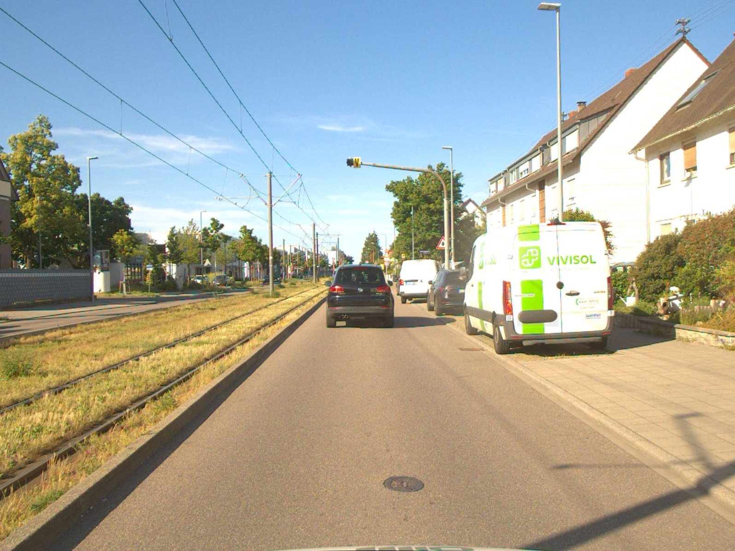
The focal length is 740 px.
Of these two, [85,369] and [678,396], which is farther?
[85,369]

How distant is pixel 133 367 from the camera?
1239 cm

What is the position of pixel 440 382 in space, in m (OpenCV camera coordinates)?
(1.02, 1.43, 10.37)

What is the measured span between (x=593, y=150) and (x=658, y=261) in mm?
20618

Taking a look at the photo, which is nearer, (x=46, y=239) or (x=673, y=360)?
(x=673, y=360)

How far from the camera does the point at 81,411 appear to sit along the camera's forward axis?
849 centimetres

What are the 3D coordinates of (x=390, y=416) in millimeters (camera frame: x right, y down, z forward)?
(245, 1449, 7987)

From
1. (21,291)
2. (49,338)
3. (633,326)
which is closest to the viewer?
(633,326)

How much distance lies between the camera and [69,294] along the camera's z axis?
44.3 m

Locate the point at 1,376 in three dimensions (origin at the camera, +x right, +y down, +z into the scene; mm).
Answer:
(-5608, 1473, 11423)

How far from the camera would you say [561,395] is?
9.41 meters

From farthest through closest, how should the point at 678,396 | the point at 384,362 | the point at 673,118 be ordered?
the point at 673,118 → the point at 384,362 → the point at 678,396

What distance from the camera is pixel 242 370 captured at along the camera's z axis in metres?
10.9

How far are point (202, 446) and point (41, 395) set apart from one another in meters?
4.13

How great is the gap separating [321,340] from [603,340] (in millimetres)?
6103

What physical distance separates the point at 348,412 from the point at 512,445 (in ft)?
7.05

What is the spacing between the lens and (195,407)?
306 inches

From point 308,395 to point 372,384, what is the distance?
3.74ft

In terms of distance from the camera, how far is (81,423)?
25.1 feet

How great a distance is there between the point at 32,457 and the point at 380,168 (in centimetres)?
2428

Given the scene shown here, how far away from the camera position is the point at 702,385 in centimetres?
911

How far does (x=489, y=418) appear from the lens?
782cm

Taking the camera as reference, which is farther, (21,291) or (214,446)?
(21,291)
